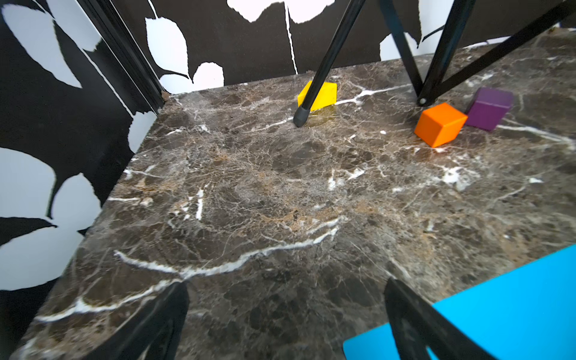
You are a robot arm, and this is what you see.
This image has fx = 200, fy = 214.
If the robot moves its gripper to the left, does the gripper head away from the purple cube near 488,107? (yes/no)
Yes
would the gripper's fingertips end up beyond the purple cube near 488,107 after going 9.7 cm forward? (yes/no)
No
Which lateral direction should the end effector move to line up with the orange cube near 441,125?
Right
